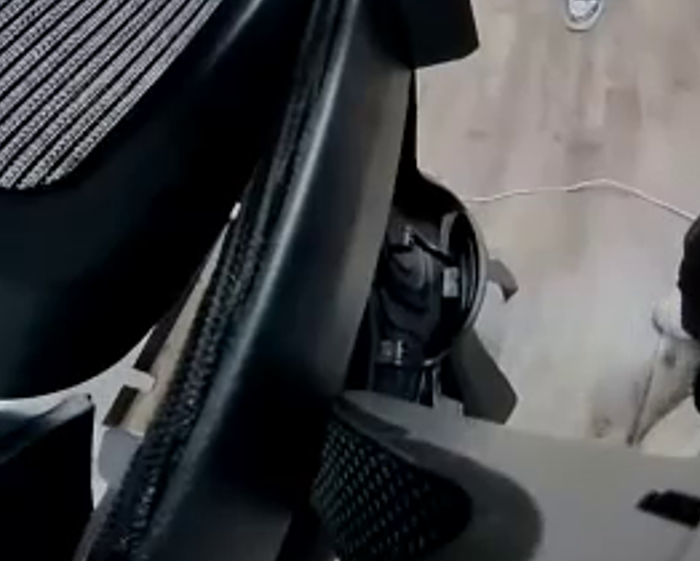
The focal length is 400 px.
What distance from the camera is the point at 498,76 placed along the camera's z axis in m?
1.277

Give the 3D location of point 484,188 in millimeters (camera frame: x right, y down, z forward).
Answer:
(392, -248, 1182)

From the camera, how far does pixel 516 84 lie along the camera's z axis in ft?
4.073

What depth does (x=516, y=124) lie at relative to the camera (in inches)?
47.34

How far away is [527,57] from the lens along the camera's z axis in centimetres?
125.2

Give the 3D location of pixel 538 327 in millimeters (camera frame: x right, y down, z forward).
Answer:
(455, 119, 1025)

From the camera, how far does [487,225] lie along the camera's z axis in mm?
1153

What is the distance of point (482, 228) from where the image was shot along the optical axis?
45.53 inches

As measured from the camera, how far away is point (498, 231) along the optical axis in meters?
1.137

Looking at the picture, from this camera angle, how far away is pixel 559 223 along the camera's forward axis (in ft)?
3.526

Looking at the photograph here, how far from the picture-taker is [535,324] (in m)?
1.029
